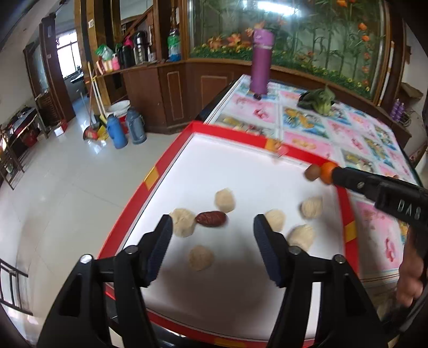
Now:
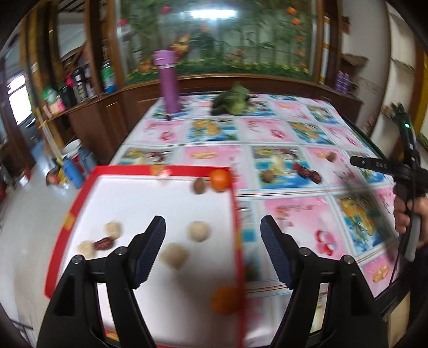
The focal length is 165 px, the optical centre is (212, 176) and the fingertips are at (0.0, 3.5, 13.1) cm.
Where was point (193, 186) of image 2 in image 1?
[305, 172]
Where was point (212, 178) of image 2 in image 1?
[323, 169]
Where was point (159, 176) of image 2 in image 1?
[272, 152]
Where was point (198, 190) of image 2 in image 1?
[313, 176]
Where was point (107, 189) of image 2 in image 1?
[204, 150]
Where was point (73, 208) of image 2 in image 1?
[158, 163]
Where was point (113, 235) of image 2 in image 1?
[222, 208]
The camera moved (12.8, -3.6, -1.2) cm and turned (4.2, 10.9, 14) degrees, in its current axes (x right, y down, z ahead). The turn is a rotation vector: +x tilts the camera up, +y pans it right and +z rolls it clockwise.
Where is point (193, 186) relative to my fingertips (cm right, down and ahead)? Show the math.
Match in image 1: (305, 172)
Lens distortion: too large to triangulate
Estimated depth ≈ 25.4 cm
Right of the camera = (x - centre x) · depth / focal length = (193 - 212) · 25.4 / 165 = -2.9 cm
Down from the camera = (y - centre y) · depth / focal length = (186 - 176) · 25.4 / 165 = 1.5 cm
From the fingertips = (right, down, depth) - fingertips = (-2.9, 1.5, 25.4) - (0.0, 3.5, 13.1) = (-2.9, -2.0, 12.3) cm
Between the fingers? no
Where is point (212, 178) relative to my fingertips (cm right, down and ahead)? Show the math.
Match in image 1: (323, 169)
Lens distortion: too large to triangulate
Estimated depth ≈ 25.2 cm
Right of the camera = (x - centre x) · depth / focal length = (212 - 212) · 25.2 / 165 = 0.0 cm
Down from the camera = (y - centre y) · depth / focal length = (178 - 176) · 25.2 / 165 = 0.3 cm
From the fingertips = (right, down, depth) - fingertips = (0.0, 0.3, 25.2) - (0.0, 3.5, 13.1) = (0.0, -3.2, 12.1) cm
Between the fingers? no
